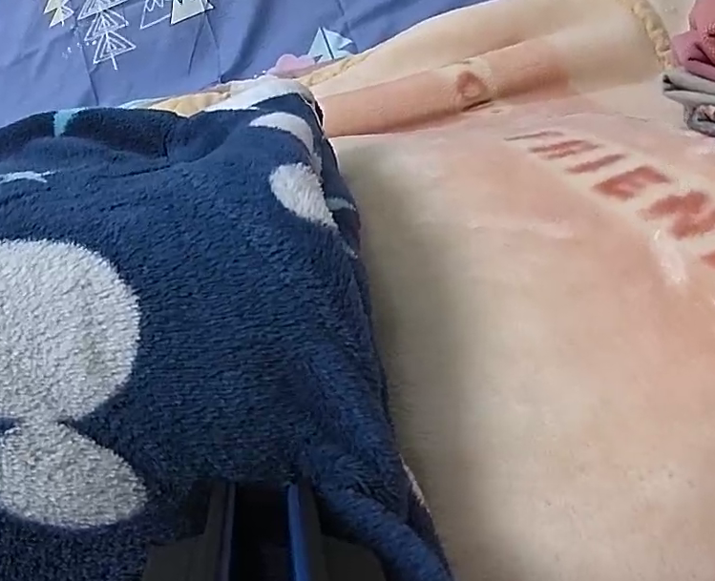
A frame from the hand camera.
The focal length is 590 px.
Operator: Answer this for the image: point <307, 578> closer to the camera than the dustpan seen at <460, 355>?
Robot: I'd need a view that shows the dustpan, and this one doesn't.
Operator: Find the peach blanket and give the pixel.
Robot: <708, 459>
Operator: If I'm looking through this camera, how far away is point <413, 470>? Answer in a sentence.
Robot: The camera is 147 mm from point <413, 470>.
